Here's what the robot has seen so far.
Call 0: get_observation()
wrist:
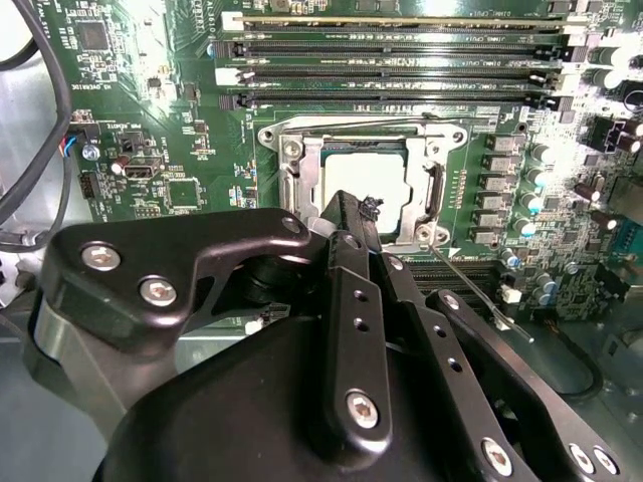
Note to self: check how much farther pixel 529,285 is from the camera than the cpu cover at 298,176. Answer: 41 millimetres.
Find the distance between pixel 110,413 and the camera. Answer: 64 millimetres.
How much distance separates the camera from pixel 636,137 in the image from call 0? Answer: 190 millimetres.
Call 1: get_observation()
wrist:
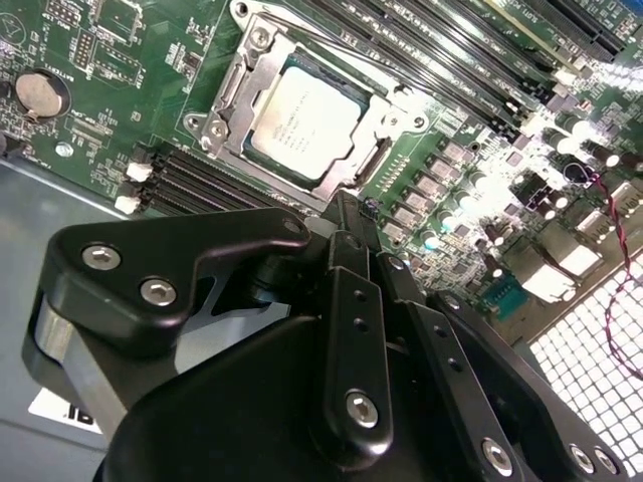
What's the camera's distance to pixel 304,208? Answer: 216 millimetres.
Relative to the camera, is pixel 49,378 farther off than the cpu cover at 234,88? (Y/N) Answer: N.
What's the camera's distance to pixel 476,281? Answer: 241 millimetres.
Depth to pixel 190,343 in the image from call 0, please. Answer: 233 millimetres.
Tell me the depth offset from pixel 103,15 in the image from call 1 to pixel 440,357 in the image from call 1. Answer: -86 millimetres.
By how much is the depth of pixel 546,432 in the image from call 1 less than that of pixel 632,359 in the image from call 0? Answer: 118 millimetres.
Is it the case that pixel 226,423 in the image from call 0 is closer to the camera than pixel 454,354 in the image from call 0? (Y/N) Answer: Y.
